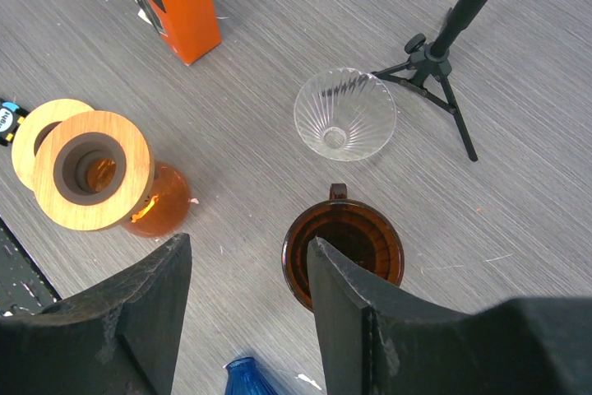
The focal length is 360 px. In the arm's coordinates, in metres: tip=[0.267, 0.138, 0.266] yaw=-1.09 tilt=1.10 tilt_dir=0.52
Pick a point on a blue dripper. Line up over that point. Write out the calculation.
Blue dripper: pixel (248, 374)
Going straight down, the gripper lands at: (269, 269)
Gap right in the picture: about -0.020 m
Gap up in the picture: about -0.103 m
Picture right, in the arm's axes = (cos(yaw), sin(yaw)) = (cos(-1.09), sin(-1.09)) = (0.462, -0.887)
Picture up, in the arm's axes = (-sin(yaw), cos(yaw)) = (0.887, 0.462)
Move = gap right * picture right + gap up * picture up = -0.020 * (0.462, -0.887) + (-0.103) * (0.887, 0.462) = (-0.101, -0.030) m
Target = tip + move = (0.267, 0.138) + (-0.101, -0.030) = (0.166, 0.108) m
Distance to move = sqrt((-0.101)^2 + (-0.030)^2) = 0.105 m
Lined up to begin with (within 0.02 m)? 0.105 >= 0.02, so no
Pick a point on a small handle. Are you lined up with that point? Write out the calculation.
Small handle: pixel (338, 188)
Going straight down, the gripper lands at: (269, 269)
Gap right in the picture: about 0.068 m
Gap up in the picture: about 0.070 m
Picture right, in the arm's axes = (cos(yaw), sin(yaw)) = (cos(-1.09), sin(-1.09)) = (0.462, -0.887)
Picture up, in the arm's axes = (-sin(yaw), cos(yaw)) = (0.887, 0.462)
Move = gap right * picture right + gap up * picture up = 0.068 * (0.462, -0.887) + 0.070 * (0.887, 0.462) = (0.094, -0.028) m
Target = tip + move = (0.267, 0.138) + (0.094, -0.028) = (0.361, 0.110) m
Distance to move = sqrt(0.094^2 + (-0.028)^2) = 0.098 m
Lined up (within 0.02 m)? 0.098 >= 0.02, so no
